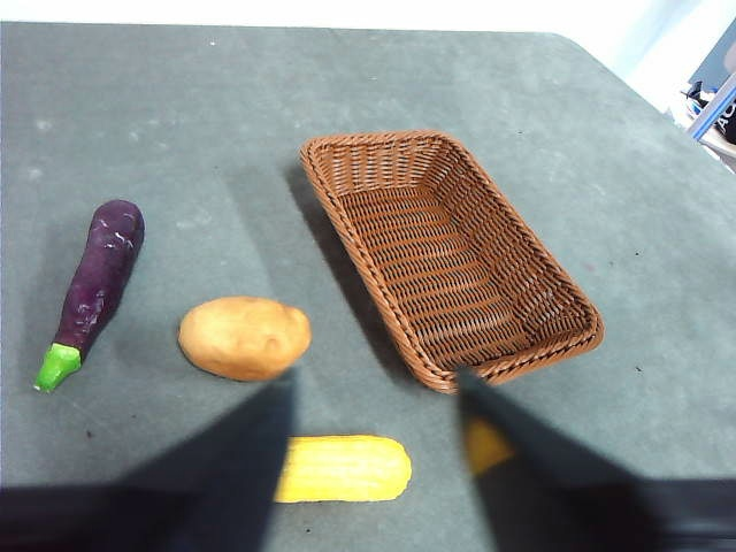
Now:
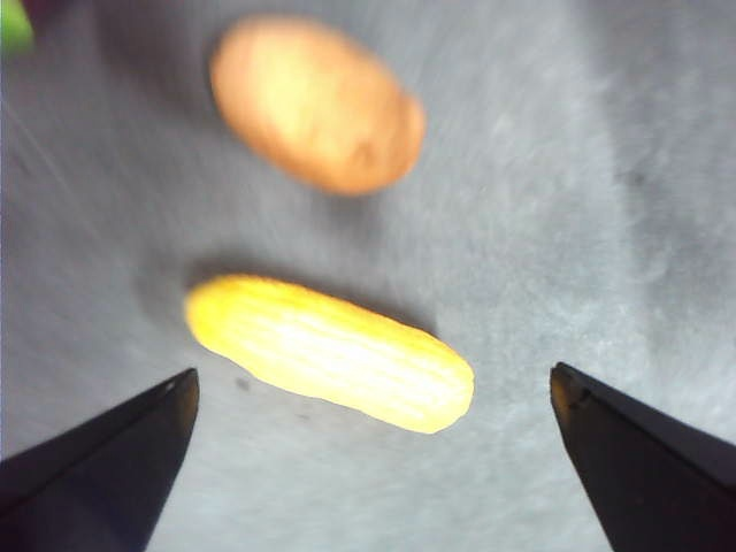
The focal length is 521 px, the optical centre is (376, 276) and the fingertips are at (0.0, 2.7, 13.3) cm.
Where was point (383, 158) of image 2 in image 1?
[285, 340]
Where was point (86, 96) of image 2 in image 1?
[114, 382]
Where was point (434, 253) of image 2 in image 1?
[358, 393]
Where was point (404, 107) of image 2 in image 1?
[288, 311]
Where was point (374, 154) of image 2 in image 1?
[278, 341]
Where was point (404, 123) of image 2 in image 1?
[291, 319]
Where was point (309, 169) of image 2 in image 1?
[245, 364]
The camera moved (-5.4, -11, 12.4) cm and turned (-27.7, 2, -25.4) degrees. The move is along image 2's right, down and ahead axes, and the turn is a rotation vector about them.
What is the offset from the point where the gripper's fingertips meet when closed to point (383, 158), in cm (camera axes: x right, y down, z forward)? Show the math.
Match in image 1: (285, 340)
Lens distortion: small
Without the rotation = (285, 340) rotated by (27.7, -2, 25.4) degrees = (297, 32)
Disparity in y = 32 - 158 = -126 px
Pixels from centre = 32 - 276 = -244 px
Depth = (focal length · move down - pixels from centre · move ahead) / disparity = (521 · (-11) - (-244) · 12.4) / (-126) = (-5731 - (-3025.6)) / (-126) = -2705.4 / (-126) = 21.5 cm
Right of the camera = (x - centre x) · depth / focal length = (383 - 376) · 21.5 / 521 = 0.3 cm
Down from the camera = (y - centre y) · depth / focal length = (158 - 276) · 21.5 / 521 = -4.9 cm
From the fingertips = (right, down, depth) - fingertips = (0.3, -4.9, 21.5) - (0.0, 2.7, 13.3) = (0.3, -7.6, 8.2) cm
Would closing now pinch that exact spot? no
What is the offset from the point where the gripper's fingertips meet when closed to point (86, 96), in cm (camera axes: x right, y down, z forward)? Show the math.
Match in image 1: (114, 382)
Lens distortion: small
Without the rotation = (114, 382) rotated by (27.7, -2, 25.4) degrees = (107, -10)
Disparity in y = -10 - 96 = -106 px
Pixels from centre = -10 - 276 = -286 px
Depth = (focal length · move down - pixels from centre · move ahead) / disparity = (521 · (-11) - (-286) · 12.4) / (-106) = (-5731 - (-3546.4)) / (-106) = -2184.6 / (-106) = 20.6 cm
Right of the camera = (x - centre x) · depth / focal length = (86 - 376) · 20.6 / 521 = -11.5 cm
Down from the camera = (y - centre y) · depth / focal length = (96 - 276) · 20.6 / 521 = -7.1 cm
From the fingertips = (right, down, depth) - fingertips = (-11.5, -7.1, 20.6) - (0.0, 2.7, 13.3) = (-11.5, -9.8, 7.3) cm
Would closing now pinch that exact spot? no
